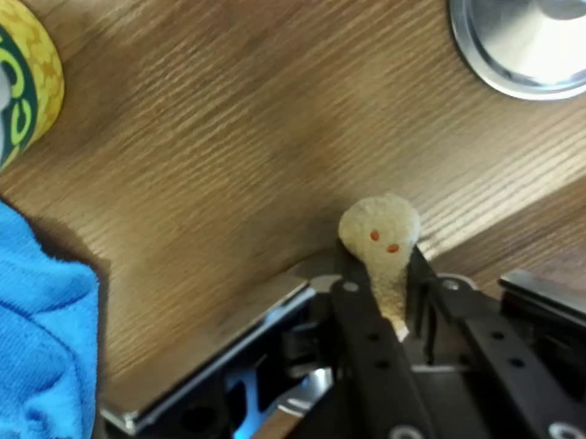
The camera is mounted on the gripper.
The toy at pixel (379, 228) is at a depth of 0.142m.
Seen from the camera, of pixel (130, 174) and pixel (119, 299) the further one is pixel (119, 299).
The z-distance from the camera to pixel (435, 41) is 0.179m.
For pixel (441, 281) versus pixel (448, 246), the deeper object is pixel (448, 246).
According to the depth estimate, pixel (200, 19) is 0.168m from the camera.
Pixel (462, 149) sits 0.203m from the camera.
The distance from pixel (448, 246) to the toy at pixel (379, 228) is 0.103m.
